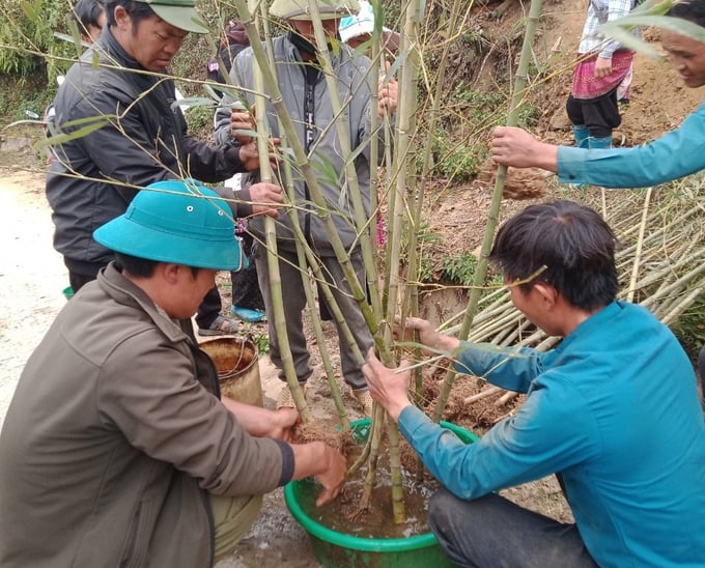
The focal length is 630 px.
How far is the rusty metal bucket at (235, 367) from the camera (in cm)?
278.1
